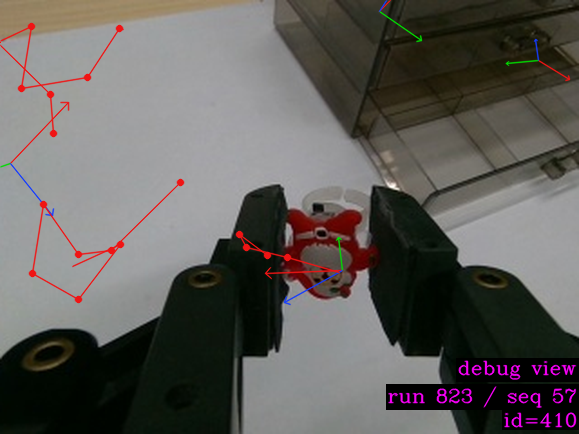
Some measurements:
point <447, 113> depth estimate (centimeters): 28.0
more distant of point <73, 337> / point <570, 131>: point <570, 131>
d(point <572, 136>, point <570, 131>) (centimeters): 0.6
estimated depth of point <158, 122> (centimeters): 25.8
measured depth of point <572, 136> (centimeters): 28.0
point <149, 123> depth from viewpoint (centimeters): 25.6
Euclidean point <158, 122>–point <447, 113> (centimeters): 20.1
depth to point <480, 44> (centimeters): 23.7
